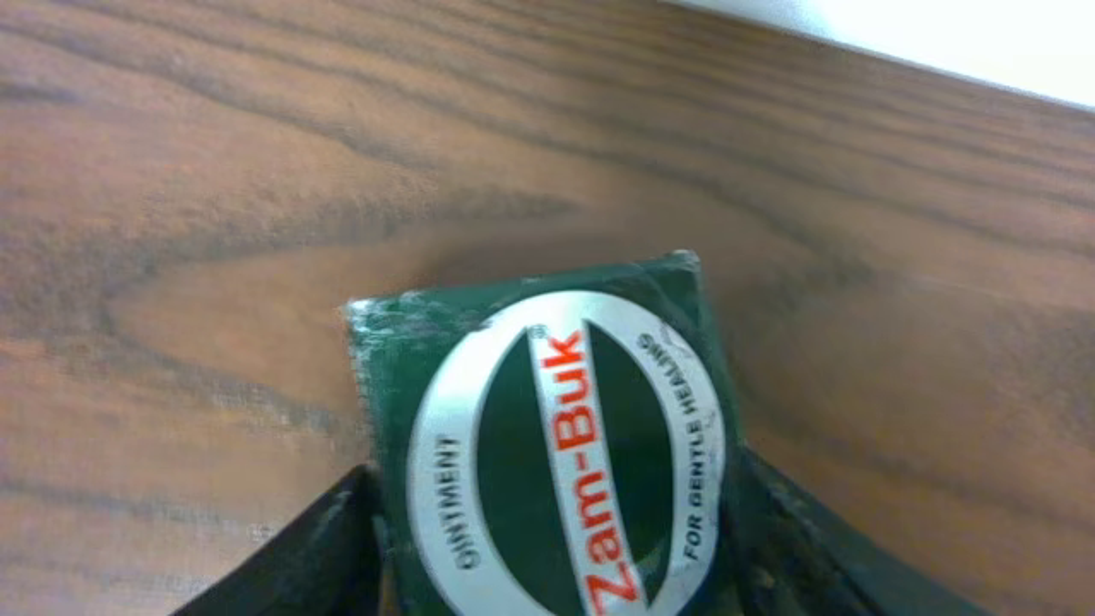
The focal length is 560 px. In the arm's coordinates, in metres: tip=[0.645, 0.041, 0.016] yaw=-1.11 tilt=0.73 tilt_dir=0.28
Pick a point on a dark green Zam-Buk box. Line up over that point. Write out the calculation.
Dark green Zam-Buk box: at (544, 382)
Where the gripper would land: (541, 509)
Error right in the picture ~ -0.003 m
Error up in the picture ~ 0.019 m
Picture right, in the arm's axes = (cos(yaw), sin(yaw)) = (cos(-1.11), sin(-1.11)) = (0.445, -0.896)
Picture up, in the arm's axes = (-sin(yaw), cos(yaw)) = (0.896, 0.445)
Move = error right * picture right + error up * picture up = -0.003 * (0.445, -0.896) + 0.019 * (0.896, 0.445) = (0.016, 0.011) m
Target = tip + move = (0.645, 0.041) + (0.016, 0.011) = (0.661, 0.052) m
Distance to move = sqrt(0.016**2 + 0.011**2) = 0.019 m
Already lined up (within 0.02 m)? 0.019 < 0.02, so yes
